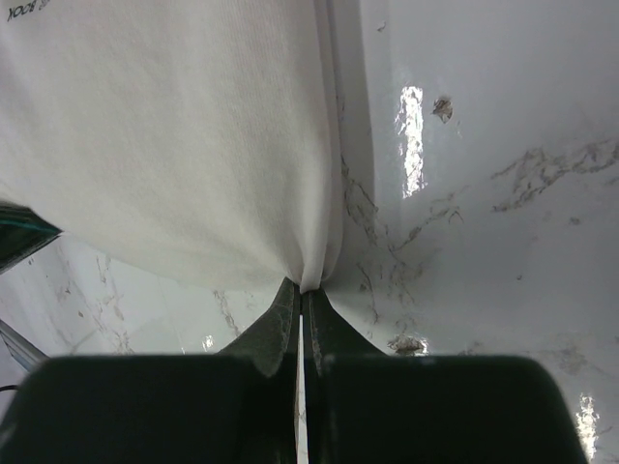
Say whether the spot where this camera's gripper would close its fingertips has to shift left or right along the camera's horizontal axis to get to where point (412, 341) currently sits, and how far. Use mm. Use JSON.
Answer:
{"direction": "right", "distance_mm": 39}

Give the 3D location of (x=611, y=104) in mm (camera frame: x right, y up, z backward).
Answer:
(64, 27, -78)

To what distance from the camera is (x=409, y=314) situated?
0.130m

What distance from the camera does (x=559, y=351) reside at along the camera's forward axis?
0.105 m

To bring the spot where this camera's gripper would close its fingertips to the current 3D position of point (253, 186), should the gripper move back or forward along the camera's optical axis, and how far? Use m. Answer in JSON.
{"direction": "back", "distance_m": 0.021}

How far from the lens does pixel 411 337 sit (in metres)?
0.134

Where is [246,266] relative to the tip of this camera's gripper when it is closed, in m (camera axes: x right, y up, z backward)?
(-0.023, 0.007, -0.006)

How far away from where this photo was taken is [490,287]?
10.9 cm

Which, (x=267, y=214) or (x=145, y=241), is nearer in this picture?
(x=267, y=214)

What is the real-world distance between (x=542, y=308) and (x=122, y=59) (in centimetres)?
15.6

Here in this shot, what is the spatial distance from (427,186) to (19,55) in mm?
169

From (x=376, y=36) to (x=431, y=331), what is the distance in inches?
3.66

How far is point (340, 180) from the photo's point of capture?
12.3cm

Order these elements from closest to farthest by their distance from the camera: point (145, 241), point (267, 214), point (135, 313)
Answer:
point (267, 214) < point (145, 241) < point (135, 313)

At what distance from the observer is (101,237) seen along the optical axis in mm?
177

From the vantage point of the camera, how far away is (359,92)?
0.110 metres

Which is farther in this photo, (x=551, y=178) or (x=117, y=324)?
(x=117, y=324)

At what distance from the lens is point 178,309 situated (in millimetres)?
232

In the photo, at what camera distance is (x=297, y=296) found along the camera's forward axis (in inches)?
4.78

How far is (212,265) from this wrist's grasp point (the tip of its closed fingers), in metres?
0.042

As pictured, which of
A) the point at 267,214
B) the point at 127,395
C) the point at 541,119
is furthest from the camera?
the point at 267,214

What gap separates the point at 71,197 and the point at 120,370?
16.9 cm

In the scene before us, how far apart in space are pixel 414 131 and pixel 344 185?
0.096ft

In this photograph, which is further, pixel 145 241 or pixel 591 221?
pixel 145 241

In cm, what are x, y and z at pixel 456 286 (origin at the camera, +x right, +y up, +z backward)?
(4.6, -1.7, -11.6)

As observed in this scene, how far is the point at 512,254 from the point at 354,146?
0.055 meters

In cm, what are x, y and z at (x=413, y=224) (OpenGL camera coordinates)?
(3.2, 0.3, -11.6)
